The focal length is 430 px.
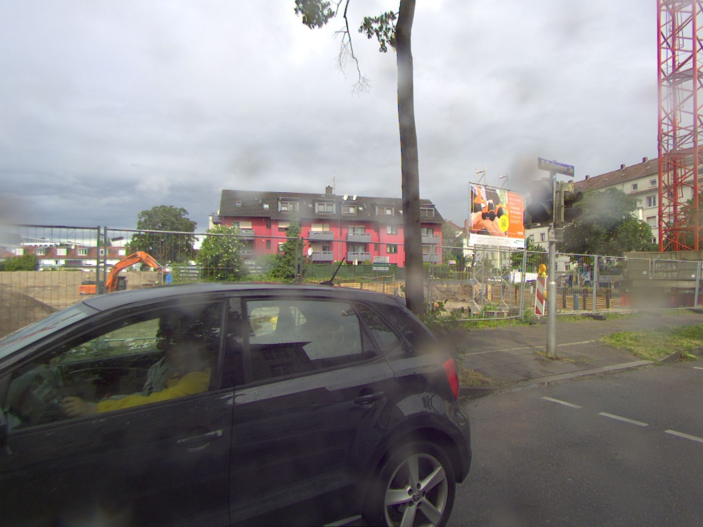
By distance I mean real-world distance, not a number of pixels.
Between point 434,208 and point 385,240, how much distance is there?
205 ft

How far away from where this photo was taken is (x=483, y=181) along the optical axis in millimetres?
15072

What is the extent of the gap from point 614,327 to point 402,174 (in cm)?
819

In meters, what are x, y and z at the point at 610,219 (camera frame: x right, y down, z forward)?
(25.87, -4.22, 43.17)

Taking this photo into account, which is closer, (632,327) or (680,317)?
(632,327)

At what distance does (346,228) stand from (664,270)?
45.1m

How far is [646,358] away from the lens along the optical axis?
8300mm

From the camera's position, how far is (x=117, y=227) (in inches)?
279

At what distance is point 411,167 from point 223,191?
203 feet

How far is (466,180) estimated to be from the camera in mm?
14639

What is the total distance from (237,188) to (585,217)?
4704 cm

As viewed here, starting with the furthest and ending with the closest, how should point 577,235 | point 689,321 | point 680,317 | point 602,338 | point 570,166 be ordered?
1. point 577,235
2. point 680,317
3. point 689,321
4. point 602,338
5. point 570,166

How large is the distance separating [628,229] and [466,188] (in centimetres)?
3420

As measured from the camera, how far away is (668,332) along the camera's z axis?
9.48m

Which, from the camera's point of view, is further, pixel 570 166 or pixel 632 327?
pixel 632 327

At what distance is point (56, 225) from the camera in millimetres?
6695

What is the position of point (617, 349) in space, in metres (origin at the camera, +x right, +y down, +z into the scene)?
(5.26, 1.63, 8.50)

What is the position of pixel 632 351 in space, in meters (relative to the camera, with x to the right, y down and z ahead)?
(5.47, 1.64, 8.39)

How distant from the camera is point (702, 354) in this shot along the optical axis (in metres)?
8.47

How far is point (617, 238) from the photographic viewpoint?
41821 mm

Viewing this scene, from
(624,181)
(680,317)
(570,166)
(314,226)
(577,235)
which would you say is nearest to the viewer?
(570,166)

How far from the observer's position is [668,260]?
976 inches

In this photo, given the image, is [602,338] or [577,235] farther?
[577,235]
